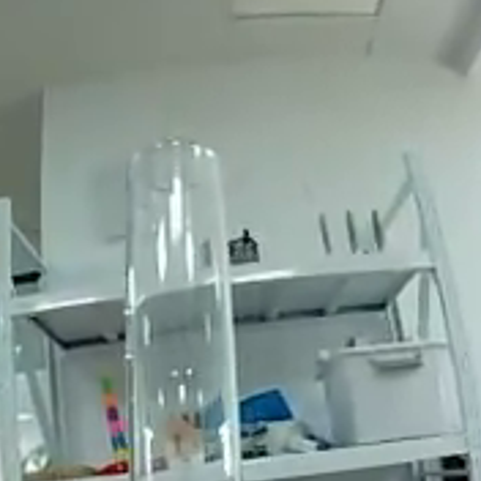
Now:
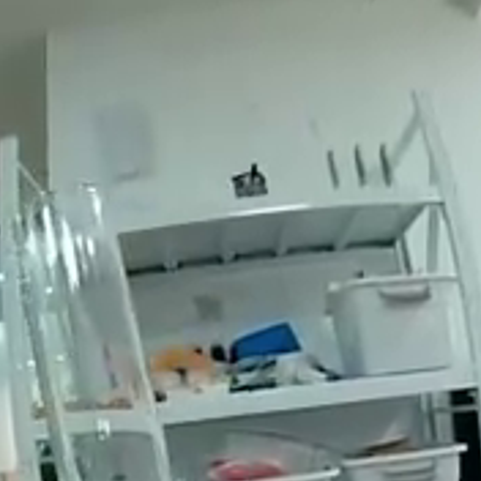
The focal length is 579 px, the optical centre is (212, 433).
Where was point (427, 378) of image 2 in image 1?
[418, 445]
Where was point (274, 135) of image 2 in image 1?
[267, 199]
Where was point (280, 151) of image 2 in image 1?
[272, 216]
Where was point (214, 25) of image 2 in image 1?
[209, 85]
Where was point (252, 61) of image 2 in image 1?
[246, 122]
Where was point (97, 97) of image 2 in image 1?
[91, 156]
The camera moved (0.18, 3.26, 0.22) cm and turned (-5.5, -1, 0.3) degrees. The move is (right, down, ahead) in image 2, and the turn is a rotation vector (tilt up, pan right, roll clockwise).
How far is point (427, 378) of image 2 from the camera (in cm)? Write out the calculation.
Same point in image 1: (418, 445)
Lens distortion: too large to triangulate
Depth by eye ≈ 129.0 cm
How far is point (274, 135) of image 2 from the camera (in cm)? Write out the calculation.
Same point in image 1: (267, 199)
Lens distortion: too large to triangulate
Depth by eye ≈ 179.7 cm
